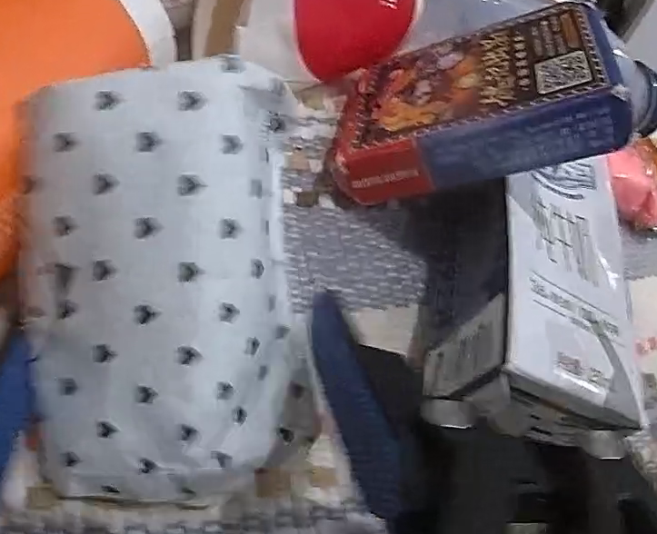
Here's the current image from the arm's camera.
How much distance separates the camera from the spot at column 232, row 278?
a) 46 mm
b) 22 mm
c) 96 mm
c
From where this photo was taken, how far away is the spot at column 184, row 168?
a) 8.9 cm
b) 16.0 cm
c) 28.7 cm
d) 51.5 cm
a
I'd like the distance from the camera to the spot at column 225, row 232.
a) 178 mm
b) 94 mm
b
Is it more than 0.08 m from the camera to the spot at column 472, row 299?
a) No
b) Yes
b
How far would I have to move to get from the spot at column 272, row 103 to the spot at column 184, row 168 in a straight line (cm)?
2.1 cm
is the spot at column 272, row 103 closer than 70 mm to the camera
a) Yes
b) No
b
